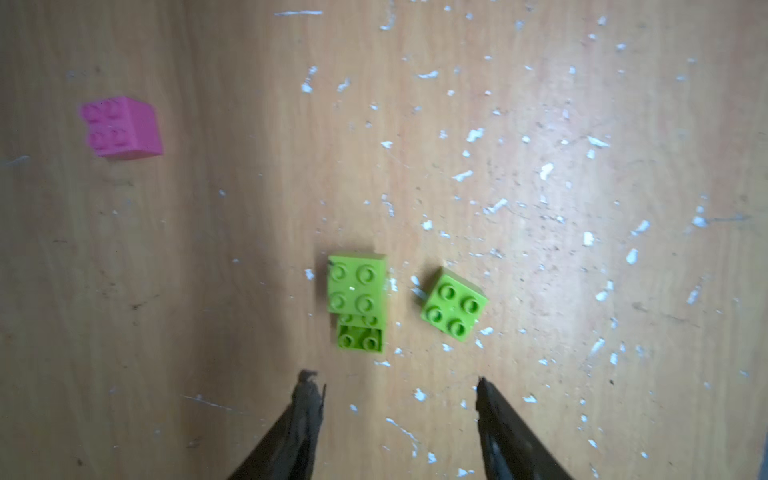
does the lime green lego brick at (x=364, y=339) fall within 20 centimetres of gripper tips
Yes
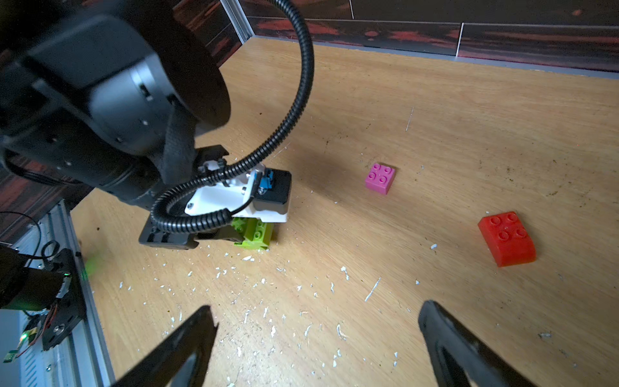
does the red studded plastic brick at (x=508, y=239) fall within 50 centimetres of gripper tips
Yes
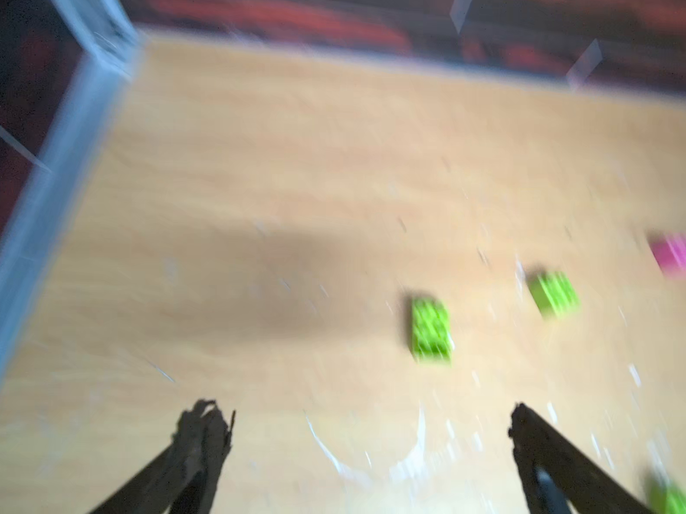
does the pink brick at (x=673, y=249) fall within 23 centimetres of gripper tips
No
